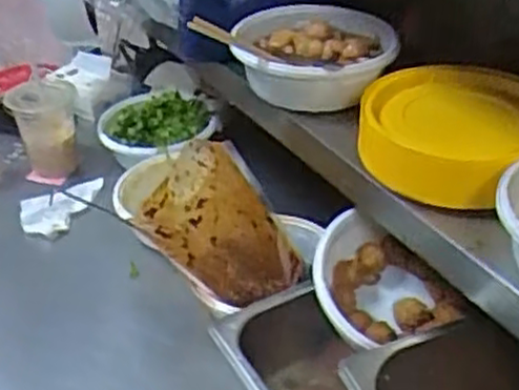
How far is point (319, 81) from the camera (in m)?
0.80
